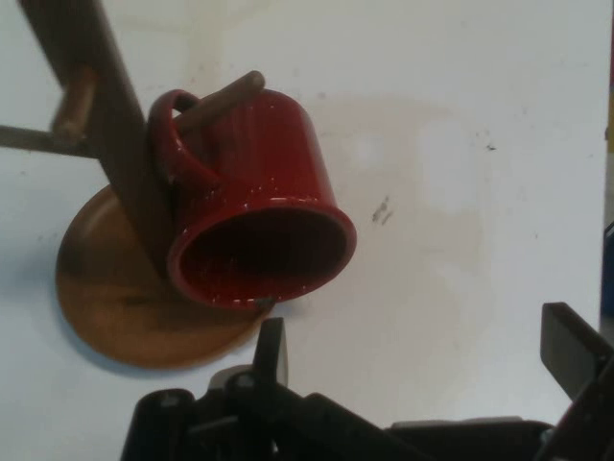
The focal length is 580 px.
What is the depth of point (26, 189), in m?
0.431
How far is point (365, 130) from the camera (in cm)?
45.8
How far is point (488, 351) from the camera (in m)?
0.374
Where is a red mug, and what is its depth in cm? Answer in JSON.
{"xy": [263, 235], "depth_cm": 36.3}
